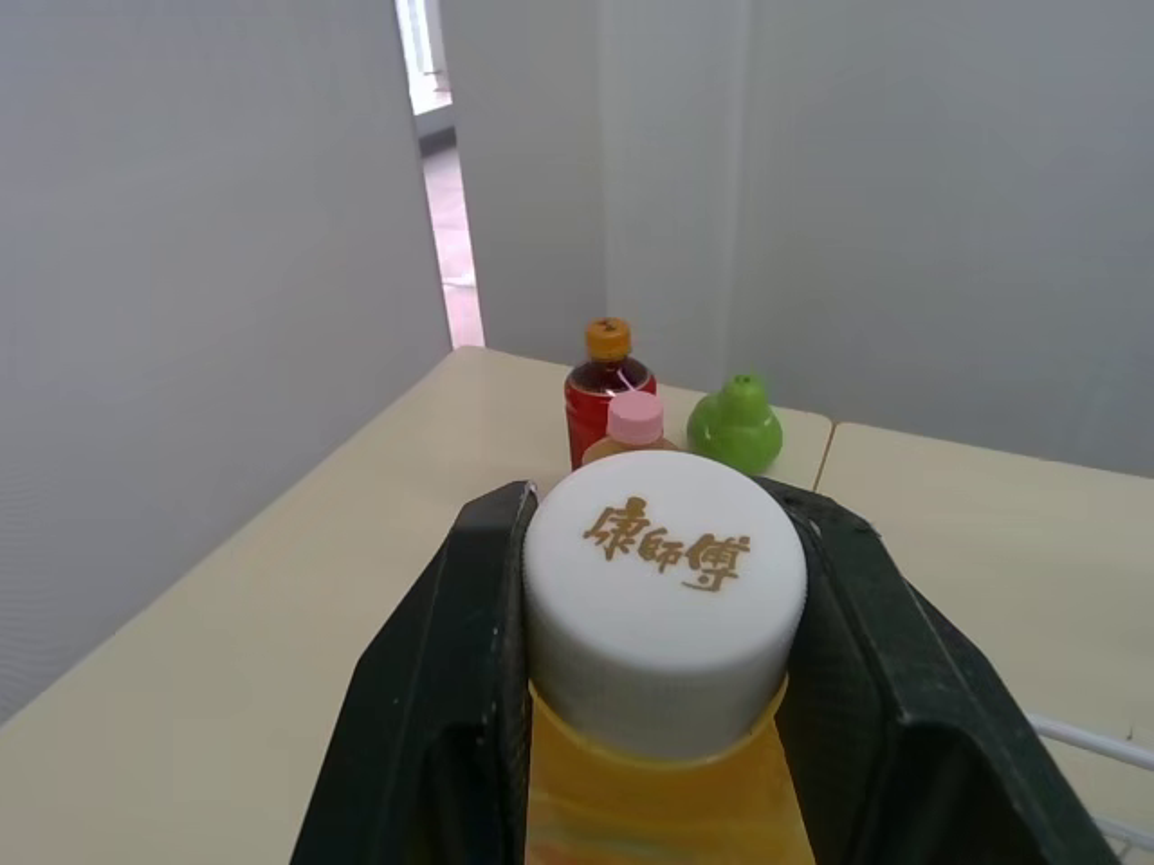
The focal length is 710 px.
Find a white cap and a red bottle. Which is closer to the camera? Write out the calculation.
White cap: at (668, 563), depth ~ 7.3 cm
Red bottle: at (610, 373), depth ~ 45.8 cm
Comparison: 7.3 < 45.8
Closer: white cap
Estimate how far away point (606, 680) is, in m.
0.069
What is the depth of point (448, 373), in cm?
72.6
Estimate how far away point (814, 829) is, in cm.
7.1
